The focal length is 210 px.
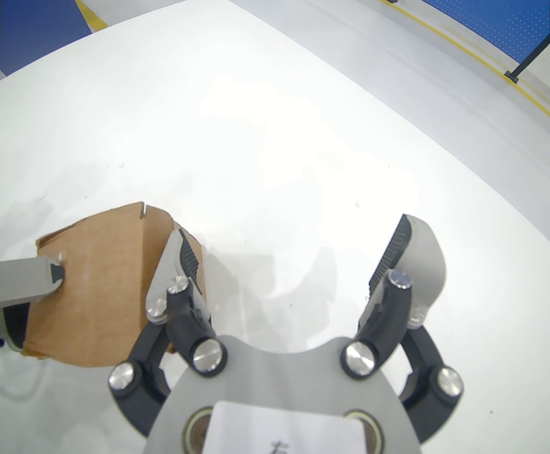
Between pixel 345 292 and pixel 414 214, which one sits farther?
pixel 414 214

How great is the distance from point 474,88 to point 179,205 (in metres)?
2.402

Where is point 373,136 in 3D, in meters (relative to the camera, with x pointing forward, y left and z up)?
(0.302, -0.131, 0.118)

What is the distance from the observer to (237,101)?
0.956 feet

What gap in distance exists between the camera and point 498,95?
5.331 feet

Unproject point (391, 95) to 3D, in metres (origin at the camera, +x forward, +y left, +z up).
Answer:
(1.409, -0.741, 0.842)

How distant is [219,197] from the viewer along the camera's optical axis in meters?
0.230

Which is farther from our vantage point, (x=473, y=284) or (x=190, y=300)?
(x=473, y=284)

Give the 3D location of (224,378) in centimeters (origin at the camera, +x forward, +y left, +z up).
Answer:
(5.3, 1.6, -4.3)

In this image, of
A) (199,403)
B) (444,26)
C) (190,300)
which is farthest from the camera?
(444,26)

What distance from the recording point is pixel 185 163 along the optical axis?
24.1 cm

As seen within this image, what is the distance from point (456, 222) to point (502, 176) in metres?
1.533

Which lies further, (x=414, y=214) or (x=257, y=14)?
(x=257, y=14)

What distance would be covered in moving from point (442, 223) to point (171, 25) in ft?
1.786

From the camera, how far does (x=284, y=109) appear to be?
29.8cm

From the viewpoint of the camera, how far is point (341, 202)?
9.85 inches

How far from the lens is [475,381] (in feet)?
0.628

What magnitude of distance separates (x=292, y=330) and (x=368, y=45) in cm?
218.3

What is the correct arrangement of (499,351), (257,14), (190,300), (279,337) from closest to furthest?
(190,300)
(279,337)
(499,351)
(257,14)

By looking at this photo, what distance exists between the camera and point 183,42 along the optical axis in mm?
330

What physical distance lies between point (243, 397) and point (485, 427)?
0.952 ft

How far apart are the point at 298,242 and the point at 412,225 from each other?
0.144 m

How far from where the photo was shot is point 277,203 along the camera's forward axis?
0.781 ft
